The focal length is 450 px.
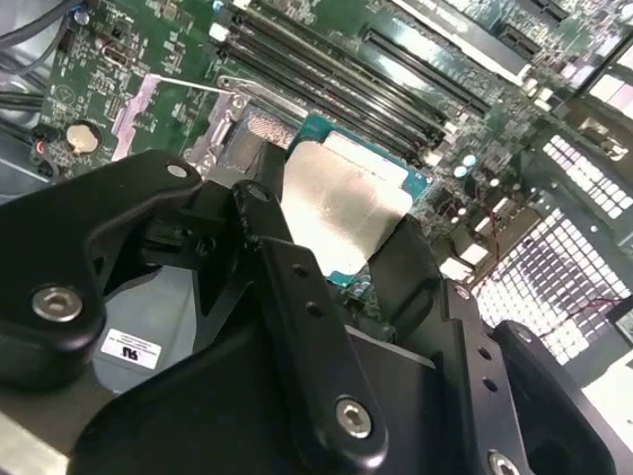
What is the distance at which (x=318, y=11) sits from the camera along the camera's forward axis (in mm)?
248

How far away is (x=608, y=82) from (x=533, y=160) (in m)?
0.060

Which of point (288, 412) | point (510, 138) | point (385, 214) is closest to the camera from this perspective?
point (288, 412)

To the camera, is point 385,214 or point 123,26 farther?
point 123,26

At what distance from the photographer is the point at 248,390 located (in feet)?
0.225

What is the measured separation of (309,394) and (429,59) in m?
0.247

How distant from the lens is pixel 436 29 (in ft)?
0.621

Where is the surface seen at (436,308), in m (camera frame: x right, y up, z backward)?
(0.030, -0.018, -0.114)

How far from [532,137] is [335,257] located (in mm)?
206

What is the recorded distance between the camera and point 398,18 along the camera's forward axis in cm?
25.0

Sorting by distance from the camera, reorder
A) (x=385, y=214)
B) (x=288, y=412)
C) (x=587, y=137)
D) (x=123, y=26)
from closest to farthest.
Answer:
(x=288, y=412) < (x=385, y=214) < (x=587, y=137) < (x=123, y=26)

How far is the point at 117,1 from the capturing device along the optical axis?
244mm

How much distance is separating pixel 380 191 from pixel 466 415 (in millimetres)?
78

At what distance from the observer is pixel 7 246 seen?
0.209ft

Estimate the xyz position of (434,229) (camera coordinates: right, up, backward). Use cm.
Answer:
(8.8, 0.6, -33.3)

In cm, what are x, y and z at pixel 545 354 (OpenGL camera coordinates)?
(5.5, -2.8, -10.8)

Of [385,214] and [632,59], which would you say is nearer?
[385,214]

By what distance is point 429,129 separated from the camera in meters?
0.283

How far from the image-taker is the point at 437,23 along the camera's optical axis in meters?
0.188

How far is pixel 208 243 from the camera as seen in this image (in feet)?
0.348

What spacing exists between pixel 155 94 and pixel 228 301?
0.735 feet

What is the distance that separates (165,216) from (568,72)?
26.7 centimetres

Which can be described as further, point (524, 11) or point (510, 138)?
point (510, 138)
